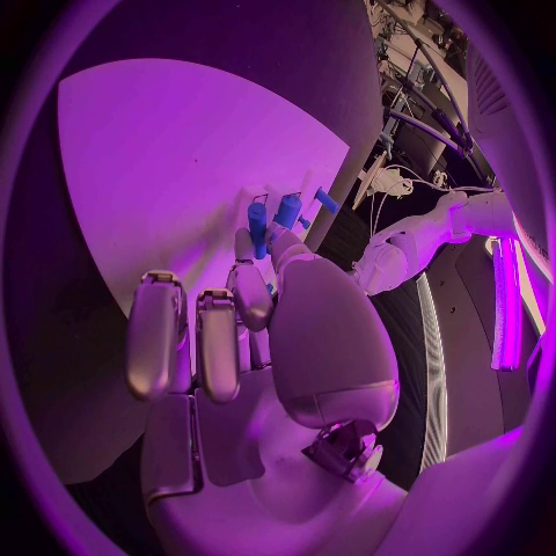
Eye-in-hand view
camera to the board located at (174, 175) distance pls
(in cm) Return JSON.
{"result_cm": 6.9}
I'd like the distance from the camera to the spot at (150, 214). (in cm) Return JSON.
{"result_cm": 6.8}
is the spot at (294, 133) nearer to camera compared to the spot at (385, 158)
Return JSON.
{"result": true}
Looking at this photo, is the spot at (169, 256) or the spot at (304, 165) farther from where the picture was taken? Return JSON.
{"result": "spot at (304, 165)"}
